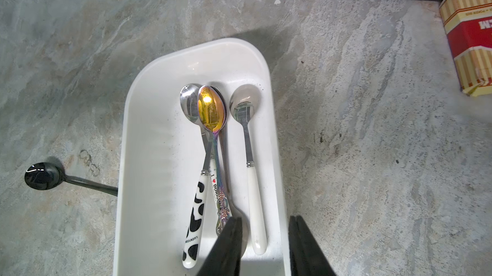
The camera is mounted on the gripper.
Input: The glossy black spoon @ x=45, y=176 stays where it is. Does the storage box @ x=482, y=12 need to move up or down in the image to get there?
Output: Down
Input: If the robot picked up the storage box @ x=482, y=12, would it need to carry it left or right to reach the glossy black spoon @ x=45, y=176?
Output: Left
Input: would the glossy black spoon @ x=45, y=176 travel farther from the camera or closer to it on its way to the storage box @ x=482, y=12?
Output: Closer
